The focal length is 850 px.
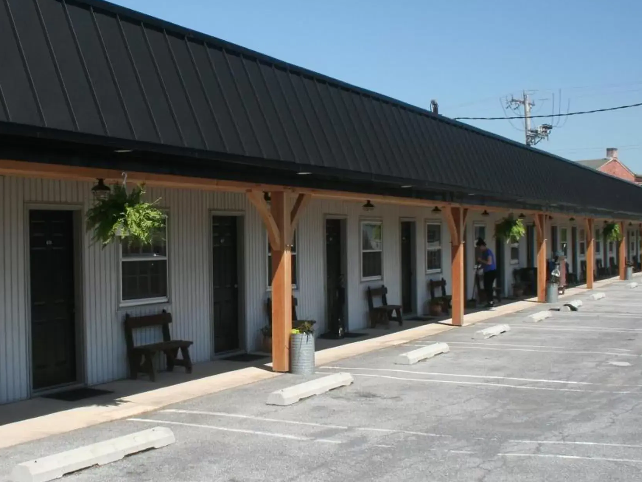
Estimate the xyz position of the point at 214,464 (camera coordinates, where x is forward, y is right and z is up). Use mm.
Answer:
(7459, -941, -1972)

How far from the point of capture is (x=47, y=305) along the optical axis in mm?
10589

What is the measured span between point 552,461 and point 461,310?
12.2 meters

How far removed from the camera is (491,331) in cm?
1800

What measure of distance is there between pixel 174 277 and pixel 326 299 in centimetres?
526

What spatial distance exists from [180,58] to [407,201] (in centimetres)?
827

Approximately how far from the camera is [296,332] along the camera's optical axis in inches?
490

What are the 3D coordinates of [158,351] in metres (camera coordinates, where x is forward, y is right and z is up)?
(11.95, -2.31, -1.57)

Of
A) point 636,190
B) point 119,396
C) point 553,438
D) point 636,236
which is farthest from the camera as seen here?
point 636,236

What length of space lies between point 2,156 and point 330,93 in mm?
7411

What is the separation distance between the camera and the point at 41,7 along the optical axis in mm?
7870

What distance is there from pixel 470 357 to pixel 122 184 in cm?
781

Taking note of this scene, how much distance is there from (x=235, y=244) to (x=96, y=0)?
6.57 m

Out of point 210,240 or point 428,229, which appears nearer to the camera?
point 210,240

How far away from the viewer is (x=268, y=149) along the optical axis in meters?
11.0

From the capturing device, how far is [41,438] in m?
8.21

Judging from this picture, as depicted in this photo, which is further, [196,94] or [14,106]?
[196,94]

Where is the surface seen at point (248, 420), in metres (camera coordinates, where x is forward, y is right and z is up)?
(9.36, -0.80, -1.98)

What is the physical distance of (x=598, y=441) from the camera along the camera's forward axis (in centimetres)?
855

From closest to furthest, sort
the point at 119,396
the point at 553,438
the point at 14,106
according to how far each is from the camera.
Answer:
the point at 14,106 < the point at 553,438 < the point at 119,396

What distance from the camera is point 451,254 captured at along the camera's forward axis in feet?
73.7

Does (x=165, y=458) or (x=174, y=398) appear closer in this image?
(x=165, y=458)

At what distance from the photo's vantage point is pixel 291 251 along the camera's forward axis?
1327cm
